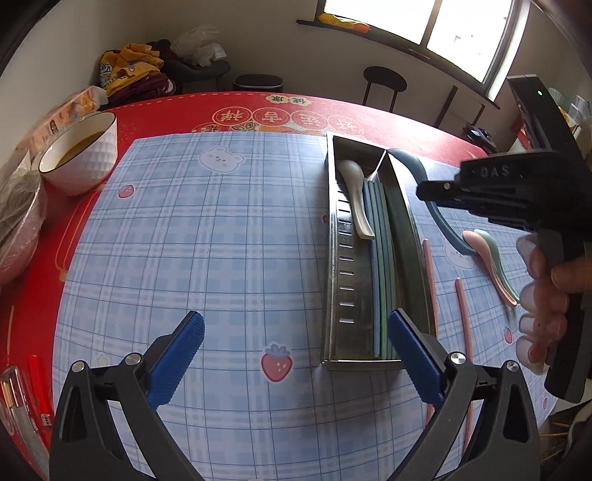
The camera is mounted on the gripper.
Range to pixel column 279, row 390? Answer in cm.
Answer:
15.2cm
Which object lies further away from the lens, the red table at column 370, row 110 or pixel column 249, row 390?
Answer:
the red table at column 370, row 110
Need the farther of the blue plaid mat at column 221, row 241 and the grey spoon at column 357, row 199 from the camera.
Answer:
the grey spoon
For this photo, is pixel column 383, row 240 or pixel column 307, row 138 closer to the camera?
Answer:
pixel column 383, row 240
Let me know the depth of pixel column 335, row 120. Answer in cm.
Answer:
40.2cm
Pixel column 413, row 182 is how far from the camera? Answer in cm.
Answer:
32.6cm
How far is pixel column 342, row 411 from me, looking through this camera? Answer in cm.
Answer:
14.7cm
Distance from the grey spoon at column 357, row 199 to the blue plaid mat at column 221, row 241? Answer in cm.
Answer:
16.3cm
